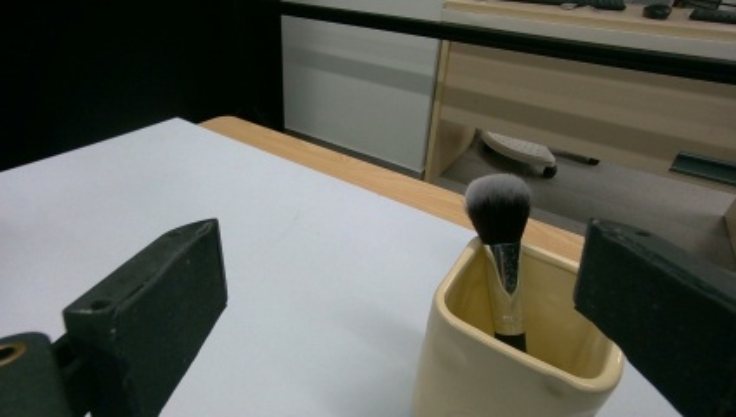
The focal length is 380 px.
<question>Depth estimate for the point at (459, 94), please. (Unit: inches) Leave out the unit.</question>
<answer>56.1</answer>
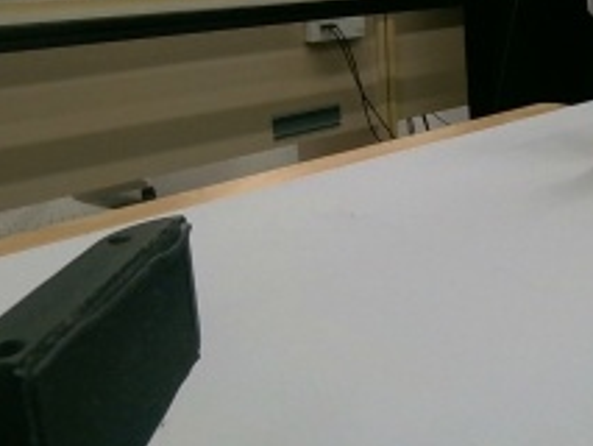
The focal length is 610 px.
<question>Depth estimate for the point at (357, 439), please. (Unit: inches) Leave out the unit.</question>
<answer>8.8</answer>
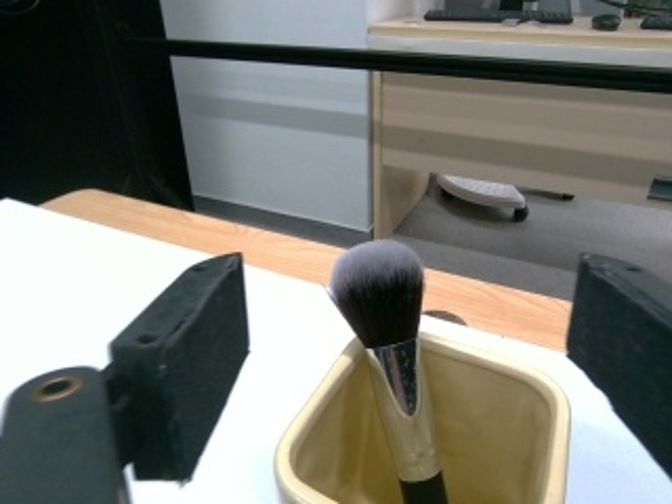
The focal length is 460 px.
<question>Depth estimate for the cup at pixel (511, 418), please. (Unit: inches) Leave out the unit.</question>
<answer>6.7</answer>
